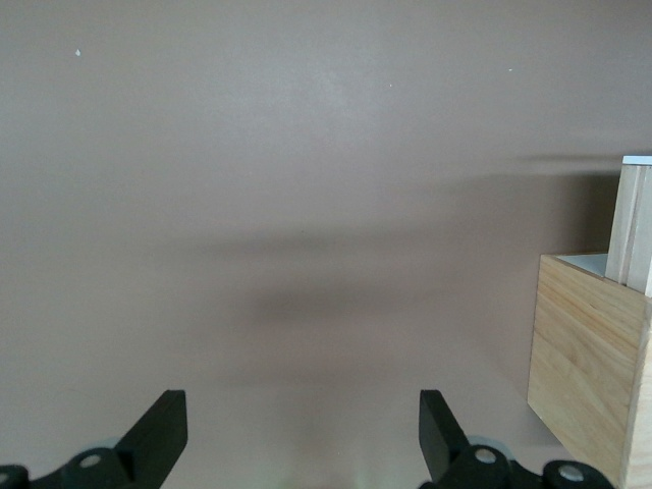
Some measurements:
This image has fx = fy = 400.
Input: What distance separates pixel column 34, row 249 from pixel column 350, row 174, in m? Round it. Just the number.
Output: 0.46
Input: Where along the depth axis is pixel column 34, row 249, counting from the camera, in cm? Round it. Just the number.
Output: 56
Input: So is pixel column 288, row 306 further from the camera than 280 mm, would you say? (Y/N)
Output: Y
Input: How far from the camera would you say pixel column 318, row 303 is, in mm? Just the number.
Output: 595
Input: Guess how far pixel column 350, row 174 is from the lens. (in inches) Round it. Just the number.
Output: 22
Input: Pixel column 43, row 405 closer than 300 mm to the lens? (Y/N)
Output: N
